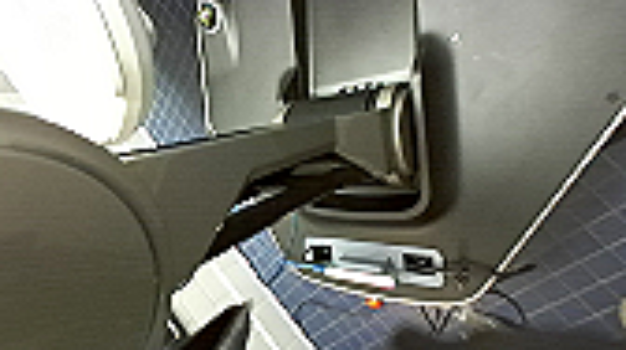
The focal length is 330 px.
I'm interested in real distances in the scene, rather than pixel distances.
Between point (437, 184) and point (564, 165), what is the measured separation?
0.13 metres

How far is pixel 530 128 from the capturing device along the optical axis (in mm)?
345

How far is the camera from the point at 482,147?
0.37 m

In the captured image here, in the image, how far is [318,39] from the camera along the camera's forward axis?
0.52 meters

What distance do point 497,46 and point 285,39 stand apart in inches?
11.75

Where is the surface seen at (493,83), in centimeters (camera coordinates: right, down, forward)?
(20.8, -10.3, 35.4)

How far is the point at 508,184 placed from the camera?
1.193 feet

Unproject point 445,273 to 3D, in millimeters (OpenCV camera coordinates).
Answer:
(184, 125, 423)

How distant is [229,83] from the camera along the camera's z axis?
1.950ft

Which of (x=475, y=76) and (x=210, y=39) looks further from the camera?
(x=210, y=39)

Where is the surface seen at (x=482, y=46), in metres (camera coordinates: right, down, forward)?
(0.196, -0.144, 0.355)

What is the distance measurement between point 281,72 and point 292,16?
84 mm

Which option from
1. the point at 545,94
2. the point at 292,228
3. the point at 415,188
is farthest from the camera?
the point at 292,228

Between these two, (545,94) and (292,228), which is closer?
(545,94)

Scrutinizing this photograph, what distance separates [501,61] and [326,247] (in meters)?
0.35

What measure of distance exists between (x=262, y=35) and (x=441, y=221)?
0.40 m

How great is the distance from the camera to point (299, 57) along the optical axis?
51.6 cm

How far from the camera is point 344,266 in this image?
0.47m

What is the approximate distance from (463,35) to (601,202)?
39.1cm

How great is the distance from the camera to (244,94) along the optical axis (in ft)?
1.90

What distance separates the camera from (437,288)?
1.413 feet

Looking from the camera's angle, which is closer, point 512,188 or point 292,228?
point 512,188

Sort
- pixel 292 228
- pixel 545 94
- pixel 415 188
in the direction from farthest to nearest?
pixel 292 228
pixel 415 188
pixel 545 94
